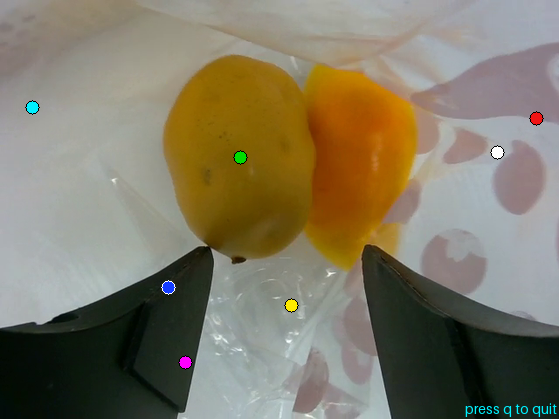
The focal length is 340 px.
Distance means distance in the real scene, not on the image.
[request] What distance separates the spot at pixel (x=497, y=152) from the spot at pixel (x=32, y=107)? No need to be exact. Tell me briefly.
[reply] Somewhere around 293 millimeters.
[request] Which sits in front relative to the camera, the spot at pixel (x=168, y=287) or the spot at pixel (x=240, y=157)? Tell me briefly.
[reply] That's the spot at pixel (x=168, y=287).
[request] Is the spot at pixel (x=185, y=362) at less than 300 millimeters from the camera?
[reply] yes
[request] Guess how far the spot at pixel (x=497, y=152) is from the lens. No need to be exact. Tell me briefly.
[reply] 225 millimeters from the camera.
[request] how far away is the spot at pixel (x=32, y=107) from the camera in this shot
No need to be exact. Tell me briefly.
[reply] The camera is 200 millimeters from the spot at pixel (x=32, y=107).
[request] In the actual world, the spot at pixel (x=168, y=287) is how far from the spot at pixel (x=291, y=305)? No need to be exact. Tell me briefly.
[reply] My estimate is 134 millimeters.
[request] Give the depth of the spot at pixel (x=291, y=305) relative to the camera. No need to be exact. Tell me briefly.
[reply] About 221 millimeters from the camera.
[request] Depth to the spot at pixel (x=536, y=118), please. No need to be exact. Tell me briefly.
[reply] Somewhere near 225 millimeters.
